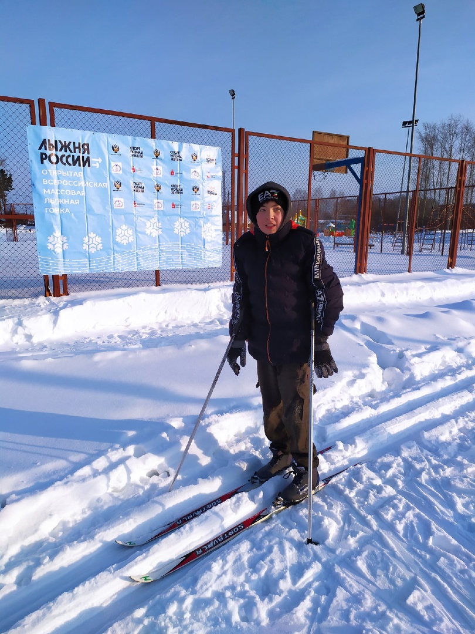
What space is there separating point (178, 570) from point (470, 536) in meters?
1.60

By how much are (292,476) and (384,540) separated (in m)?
0.73

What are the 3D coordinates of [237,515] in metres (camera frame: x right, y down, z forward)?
(0.00, 1.17, 2.38)

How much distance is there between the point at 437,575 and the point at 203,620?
1.16m

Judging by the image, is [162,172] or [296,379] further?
[162,172]

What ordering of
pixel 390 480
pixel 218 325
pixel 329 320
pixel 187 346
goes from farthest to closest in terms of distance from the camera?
pixel 218 325 → pixel 187 346 → pixel 390 480 → pixel 329 320

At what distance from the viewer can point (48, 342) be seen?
16.6ft

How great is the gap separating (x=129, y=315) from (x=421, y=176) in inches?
1080

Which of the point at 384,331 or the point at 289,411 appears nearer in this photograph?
the point at 289,411

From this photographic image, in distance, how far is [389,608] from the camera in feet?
5.93

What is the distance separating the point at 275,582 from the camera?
6.31ft

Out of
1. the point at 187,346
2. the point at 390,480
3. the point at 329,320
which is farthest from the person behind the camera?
the point at 187,346

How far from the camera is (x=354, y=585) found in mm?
1916

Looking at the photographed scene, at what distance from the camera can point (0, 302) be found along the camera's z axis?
19.8 ft

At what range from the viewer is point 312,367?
235 cm

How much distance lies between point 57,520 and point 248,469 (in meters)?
1.24

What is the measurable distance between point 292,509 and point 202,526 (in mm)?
585

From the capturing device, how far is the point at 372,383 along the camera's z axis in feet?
13.5

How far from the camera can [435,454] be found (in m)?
3.01

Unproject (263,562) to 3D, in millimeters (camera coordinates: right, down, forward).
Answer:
(133, 1247, 2037)

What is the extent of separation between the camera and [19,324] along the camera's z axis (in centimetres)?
511

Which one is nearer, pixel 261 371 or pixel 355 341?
pixel 261 371

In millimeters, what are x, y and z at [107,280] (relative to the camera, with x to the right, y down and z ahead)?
(-2867, -809, 8852)
